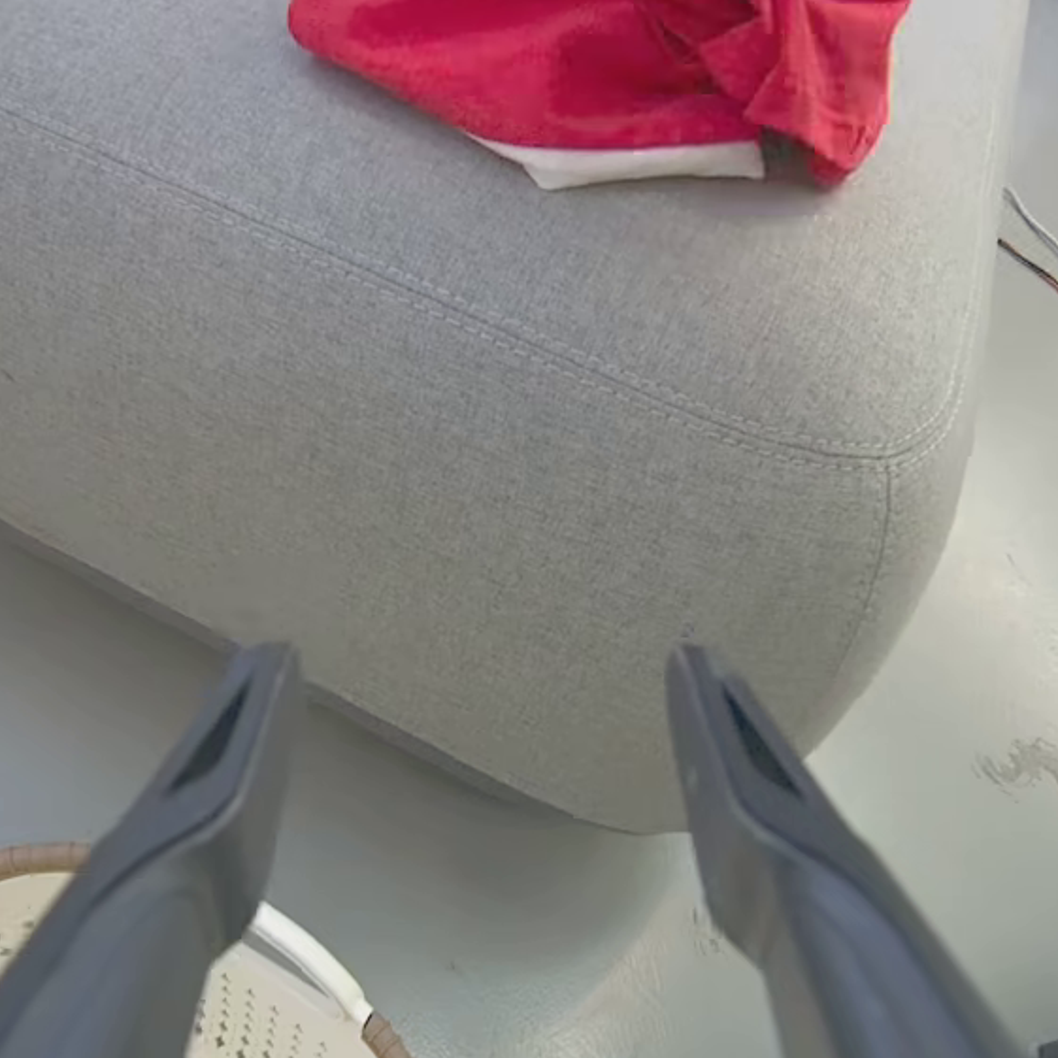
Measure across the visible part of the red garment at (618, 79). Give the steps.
True size ≈ 19.1 cm
Endpoints: (370, 79), (887, 79)
Size in pixels = 887 - 370 = 517 px
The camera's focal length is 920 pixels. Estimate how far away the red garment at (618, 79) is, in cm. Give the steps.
Depth = focal length * true size / size in pixels = 920 * 19.1 / 517 = 34.0 cm
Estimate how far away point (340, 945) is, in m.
0.50
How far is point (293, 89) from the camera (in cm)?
33.7
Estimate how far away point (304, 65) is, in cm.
34.2
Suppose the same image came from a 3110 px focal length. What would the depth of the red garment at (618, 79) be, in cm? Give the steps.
Depth = focal length * true size / size in pixels = 3110 * 19.1 / 517 = 114.9 cm
